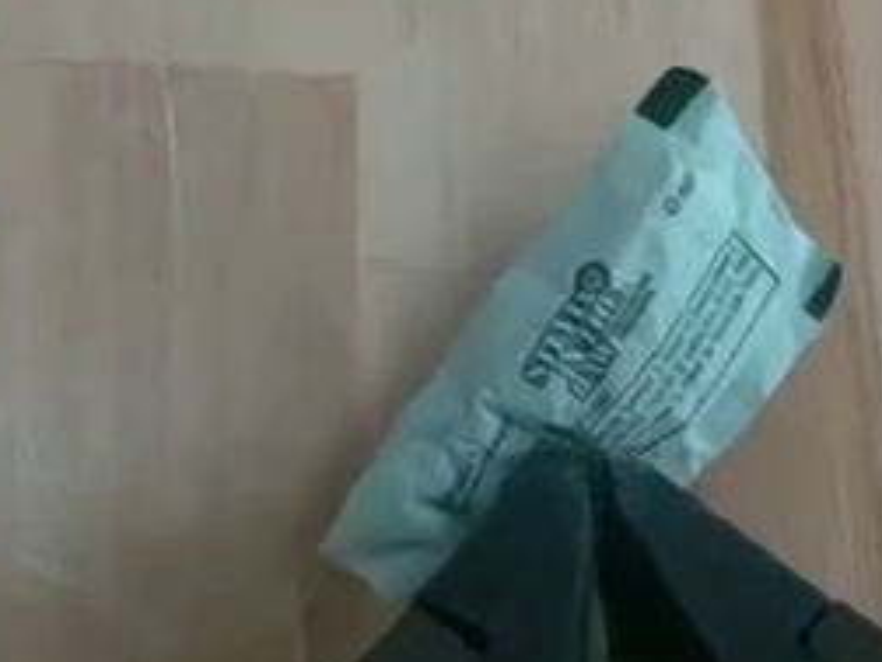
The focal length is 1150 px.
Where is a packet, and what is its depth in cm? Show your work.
Pixel: (635, 338)
Endpoints: (490, 297), (703, 467)
Size in pixels = √((703 − 490)² + (467 − 297)²) = 273 px
Real size ≈ 2.6 cm
Depth = focal length × real size ÷ size in pixels = 1150 × 2.6 ÷ 273 = 11.0 cm
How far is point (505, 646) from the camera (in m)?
0.070
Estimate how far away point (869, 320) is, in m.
0.120
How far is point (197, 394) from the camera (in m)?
0.106
